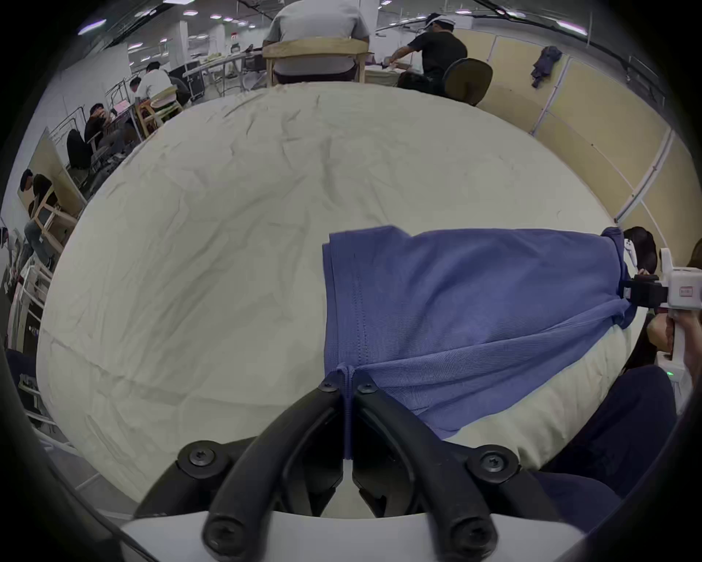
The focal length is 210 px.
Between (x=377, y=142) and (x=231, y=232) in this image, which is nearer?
(x=231, y=232)

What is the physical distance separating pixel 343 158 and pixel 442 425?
11.75 inches

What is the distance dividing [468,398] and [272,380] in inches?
5.83

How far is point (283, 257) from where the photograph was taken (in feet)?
0.52

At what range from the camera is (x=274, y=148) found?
0.24 m

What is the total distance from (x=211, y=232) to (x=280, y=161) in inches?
5.05

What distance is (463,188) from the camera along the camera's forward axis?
8.87 inches

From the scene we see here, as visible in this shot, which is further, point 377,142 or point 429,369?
point 377,142

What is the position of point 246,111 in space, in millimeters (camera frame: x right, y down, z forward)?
(-258, -418, 353)

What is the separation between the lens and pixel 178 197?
190 mm

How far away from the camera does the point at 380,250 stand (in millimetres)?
181

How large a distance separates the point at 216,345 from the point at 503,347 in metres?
0.22

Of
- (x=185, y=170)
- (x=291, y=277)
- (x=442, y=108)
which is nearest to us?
(x=291, y=277)

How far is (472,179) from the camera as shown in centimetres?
24.3

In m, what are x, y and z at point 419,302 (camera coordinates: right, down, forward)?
(0.055, 0.016, 0.161)

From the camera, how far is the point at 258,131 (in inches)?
10.94

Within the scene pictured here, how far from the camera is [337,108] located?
1.158ft

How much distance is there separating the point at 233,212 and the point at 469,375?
25.8cm

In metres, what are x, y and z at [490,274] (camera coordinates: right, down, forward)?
(0.139, -0.007, 0.178)

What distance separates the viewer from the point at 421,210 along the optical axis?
7.63 inches

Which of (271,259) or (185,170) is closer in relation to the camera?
(271,259)

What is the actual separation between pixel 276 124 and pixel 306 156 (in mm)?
161

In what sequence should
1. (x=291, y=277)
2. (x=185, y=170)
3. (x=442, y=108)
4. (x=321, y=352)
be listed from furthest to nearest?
(x=442, y=108), (x=185, y=170), (x=291, y=277), (x=321, y=352)
